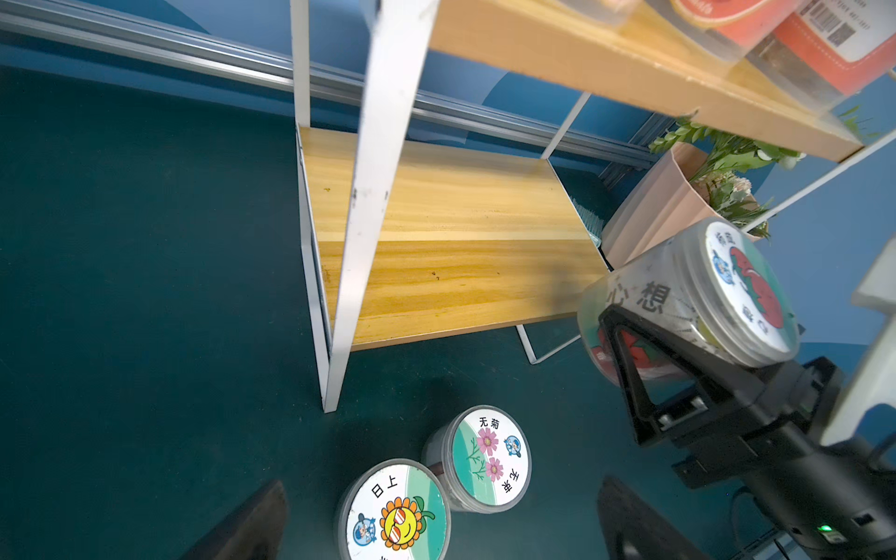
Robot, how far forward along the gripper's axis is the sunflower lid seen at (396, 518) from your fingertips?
0.07 m.
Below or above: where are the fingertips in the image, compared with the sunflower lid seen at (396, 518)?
Above.
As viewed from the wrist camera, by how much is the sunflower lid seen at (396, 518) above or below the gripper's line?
Down: 0.15 m.
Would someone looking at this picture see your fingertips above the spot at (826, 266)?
No.
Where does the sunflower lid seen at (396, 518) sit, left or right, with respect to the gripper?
Left.
